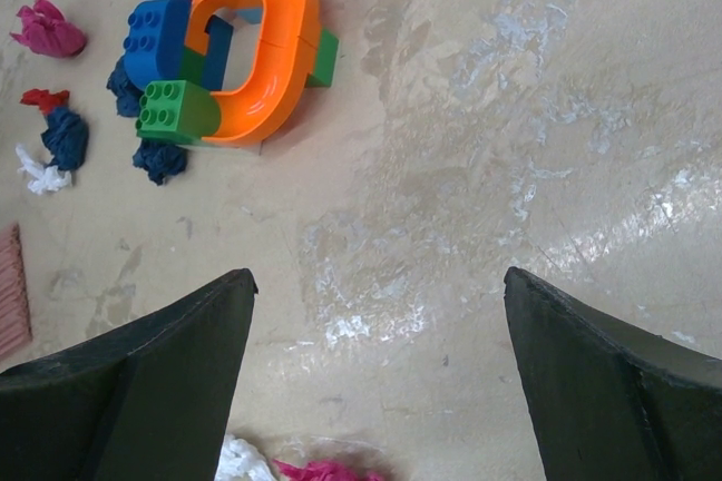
Would the green block near [178, 118] be right of centre in a horizontally flipped copy of this image?
A) yes B) no
A) yes
Working up from the photo's lower edge, would the green block near [178, 118] be met later than the blue block near [159, 18]?
A) yes B) no
B) no
If the camera pans steadily, which direction, right or left, makes the green block near [178, 118] drop out of view soonest?
A) left B) right
B) right
